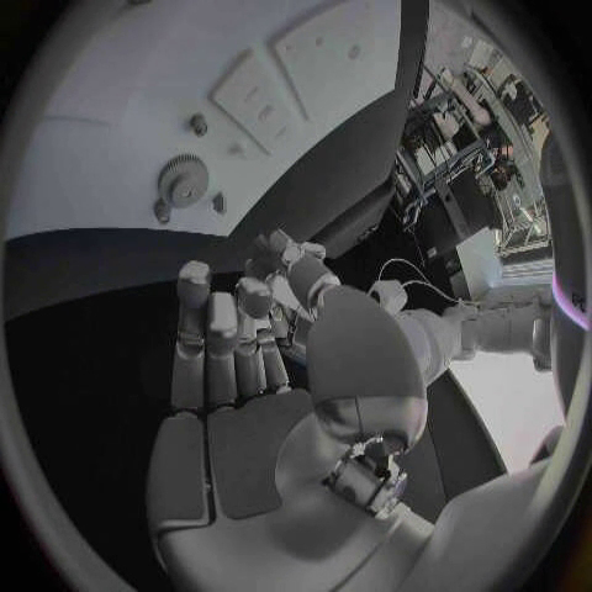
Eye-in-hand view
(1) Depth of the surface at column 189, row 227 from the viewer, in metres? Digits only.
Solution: 0.229
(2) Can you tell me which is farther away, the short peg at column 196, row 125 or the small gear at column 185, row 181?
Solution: small gear
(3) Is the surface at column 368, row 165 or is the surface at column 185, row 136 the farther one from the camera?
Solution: surface at column 368, row 165
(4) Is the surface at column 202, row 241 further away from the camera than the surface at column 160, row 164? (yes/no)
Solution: Yes
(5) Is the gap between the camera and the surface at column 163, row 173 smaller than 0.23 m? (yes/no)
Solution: Yes
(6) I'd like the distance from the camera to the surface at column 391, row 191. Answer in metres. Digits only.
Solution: 0.782
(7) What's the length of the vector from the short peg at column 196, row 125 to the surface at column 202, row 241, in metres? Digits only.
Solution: 0.210
